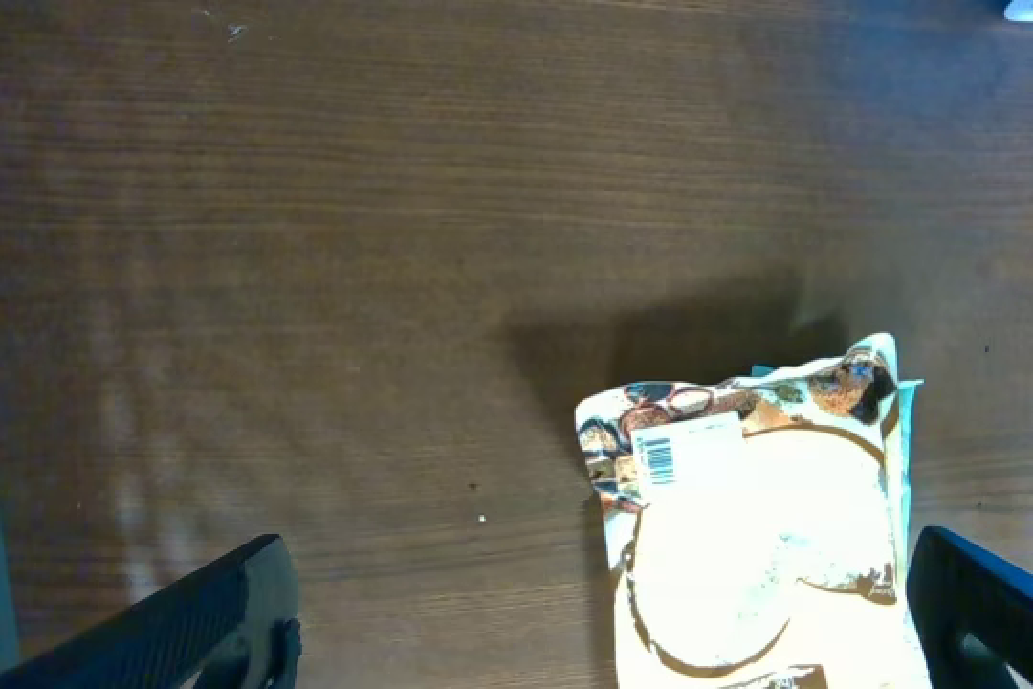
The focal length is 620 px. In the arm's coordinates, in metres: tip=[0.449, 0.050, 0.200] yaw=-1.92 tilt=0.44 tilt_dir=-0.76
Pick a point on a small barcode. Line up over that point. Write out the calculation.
Small barcode: pixel (657, 448)
Where the gripper would land: (522, 394)
Gap right in the picture ≈ 0.058 m
Gap up in the picture ≈ -0.021 m
Picture right, in the arm's axes = (cos(yaw), sin(yaw)) = (cos(-1.92), sin(-1.92)) = (-0.342, -0.940)
Picture up, in the arm's axes = (-sin(yaw), cos(yaw)) = (0.940, -0.342)
Move = gap right × picture right + gap up × picture up = 0.058 × (-0.342, -0.940) + (-0.021) × (0.940, -0.342) = (-0.040, -0.047) m
Goal = tip + move = (0.449, 0.050) + (-0.040, -0.047) = (0.409, 0.003) m
Distance to move = √((-0.040)² + (-0.047)²) = 0.062 m
Lined up before moving (within 0.02 m)? 0.062 ≥ 0.02, so no
